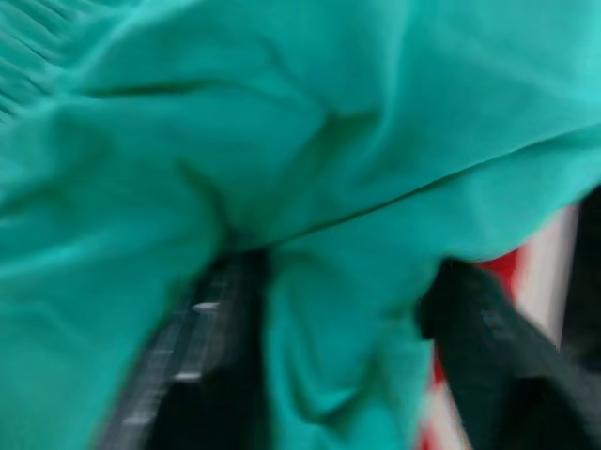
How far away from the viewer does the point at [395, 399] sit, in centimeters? 8.4 centimeters.
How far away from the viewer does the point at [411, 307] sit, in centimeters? 8.1 centimeters.
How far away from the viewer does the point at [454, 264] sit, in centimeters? 7.7 centimeters.
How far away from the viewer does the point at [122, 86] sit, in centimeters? 7.1 centimeters.
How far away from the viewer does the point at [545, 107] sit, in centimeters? 7.3 centimeters.
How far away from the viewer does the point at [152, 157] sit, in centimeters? 7.2 centimeters.
